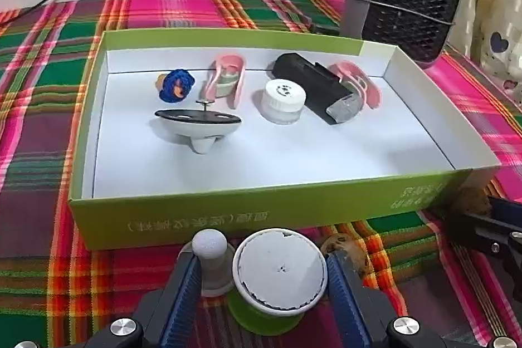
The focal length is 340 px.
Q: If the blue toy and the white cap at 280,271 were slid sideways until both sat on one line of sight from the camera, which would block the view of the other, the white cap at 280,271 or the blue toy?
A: The white cap
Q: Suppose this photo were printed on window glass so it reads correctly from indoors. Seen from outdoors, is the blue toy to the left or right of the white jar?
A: Right
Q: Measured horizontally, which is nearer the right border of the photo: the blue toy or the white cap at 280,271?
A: The white cap
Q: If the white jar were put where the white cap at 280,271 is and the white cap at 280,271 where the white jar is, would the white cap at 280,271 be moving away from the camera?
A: Yes
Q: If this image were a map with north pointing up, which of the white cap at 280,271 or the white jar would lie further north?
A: The white jar
